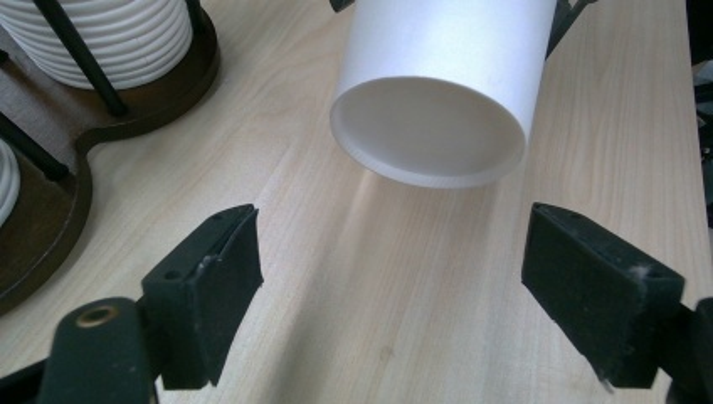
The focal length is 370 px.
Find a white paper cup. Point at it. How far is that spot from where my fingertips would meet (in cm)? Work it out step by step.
Where the fingertips would meet: pixel (387, 226), depth ≈ 11.4 cm
White paper cup: pixel (439, 85), depth ≈ 7.8 cm
Forward = object depth - fingertip depth = 7.8 - 11.4 = -3.6 cm
Right of the fingertips ≈ 0.8 cm
Down from the fingertips ≈ -3.3 cm
Total distance = √(forward² + right² + down²) = √((-3.6)² + 0.8² + (-3.3)²) = 4.9 cm
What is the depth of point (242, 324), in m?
0.147
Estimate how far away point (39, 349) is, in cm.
13.3
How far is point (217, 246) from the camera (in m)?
0.074
